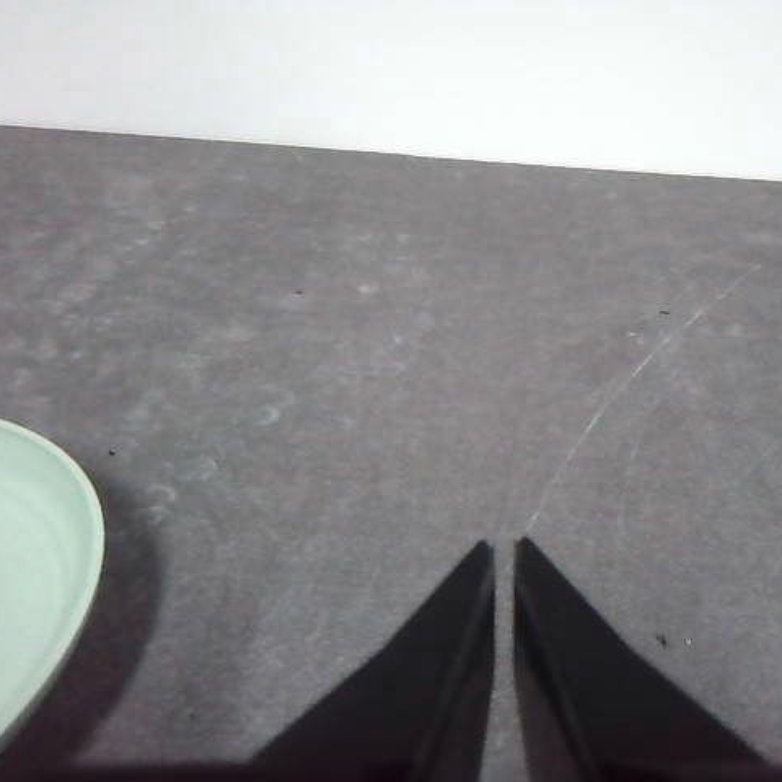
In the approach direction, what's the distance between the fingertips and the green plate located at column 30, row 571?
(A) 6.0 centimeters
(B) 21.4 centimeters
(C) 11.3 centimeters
(C) 11.3 centimeters
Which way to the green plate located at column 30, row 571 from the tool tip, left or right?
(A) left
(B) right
(A) left
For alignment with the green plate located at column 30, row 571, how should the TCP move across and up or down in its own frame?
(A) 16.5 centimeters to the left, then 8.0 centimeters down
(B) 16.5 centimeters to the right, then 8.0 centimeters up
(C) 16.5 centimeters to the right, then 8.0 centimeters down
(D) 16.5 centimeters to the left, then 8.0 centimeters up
(A) 16.5 centimeters to the left, then 8.0 centimeters down
